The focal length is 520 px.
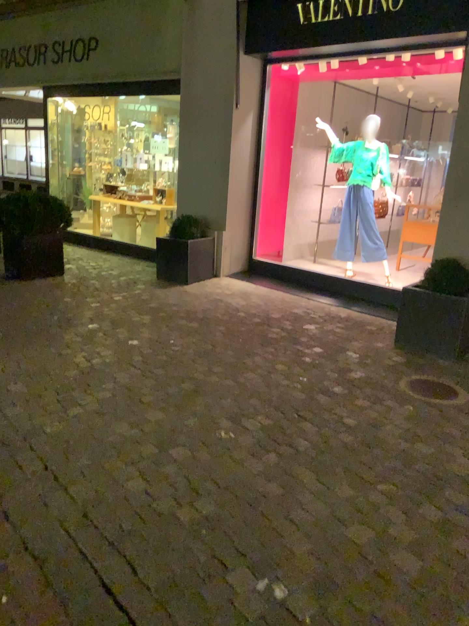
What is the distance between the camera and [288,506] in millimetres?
2199

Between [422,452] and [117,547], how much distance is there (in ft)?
5.26

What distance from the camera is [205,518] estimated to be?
2.11m

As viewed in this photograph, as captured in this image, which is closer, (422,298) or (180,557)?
(180,557)

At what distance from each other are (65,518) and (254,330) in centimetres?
257

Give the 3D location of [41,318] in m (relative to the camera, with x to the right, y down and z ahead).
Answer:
(-1.65, 0.10, 4.43)

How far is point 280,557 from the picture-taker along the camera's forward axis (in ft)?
6.27

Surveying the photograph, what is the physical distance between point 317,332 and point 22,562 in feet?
10.1

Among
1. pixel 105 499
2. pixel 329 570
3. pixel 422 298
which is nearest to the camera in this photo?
pixel 329 570

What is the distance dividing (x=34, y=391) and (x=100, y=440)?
0.74m

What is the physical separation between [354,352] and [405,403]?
0.85 meters

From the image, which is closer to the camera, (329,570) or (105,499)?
(329,570)

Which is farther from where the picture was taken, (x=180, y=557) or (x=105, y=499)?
(x=105, y=499)

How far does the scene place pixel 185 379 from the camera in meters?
3.43

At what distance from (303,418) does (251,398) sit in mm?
371

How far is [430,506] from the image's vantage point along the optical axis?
2246mm

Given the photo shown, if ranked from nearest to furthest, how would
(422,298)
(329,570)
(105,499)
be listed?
1. (329,570)
2. (105,499)
3. (422,298)

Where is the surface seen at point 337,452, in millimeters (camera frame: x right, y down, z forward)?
(525, 741, 2623)

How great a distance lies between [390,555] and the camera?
1.95 m

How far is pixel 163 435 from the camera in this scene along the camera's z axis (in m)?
2.72

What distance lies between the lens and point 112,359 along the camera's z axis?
367 centimetres

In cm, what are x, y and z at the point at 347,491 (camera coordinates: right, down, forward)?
(51, 83, 231)

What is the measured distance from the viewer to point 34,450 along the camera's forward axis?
2523 mm
